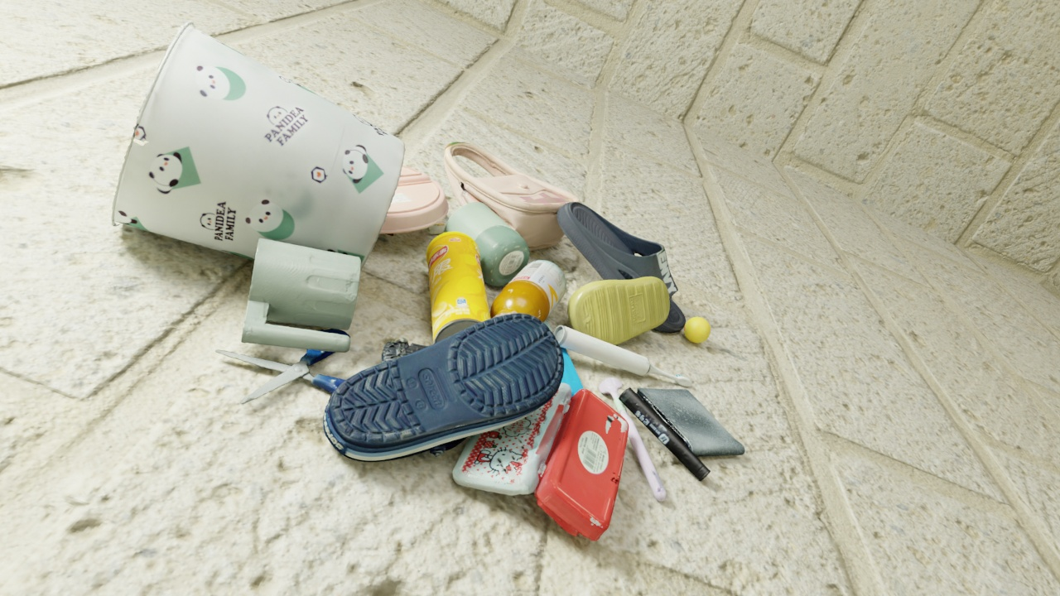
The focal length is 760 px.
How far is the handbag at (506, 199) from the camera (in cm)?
123.9
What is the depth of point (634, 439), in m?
0.85
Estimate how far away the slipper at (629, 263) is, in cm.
116.3
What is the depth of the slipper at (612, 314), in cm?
107.7
